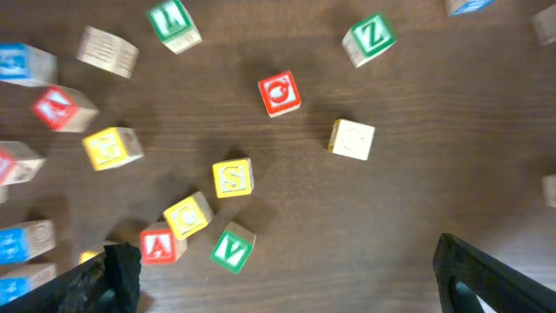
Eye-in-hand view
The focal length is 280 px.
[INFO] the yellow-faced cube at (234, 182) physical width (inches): 1.3
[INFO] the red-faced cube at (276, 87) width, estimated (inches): 1.2
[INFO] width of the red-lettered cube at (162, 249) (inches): 1.6
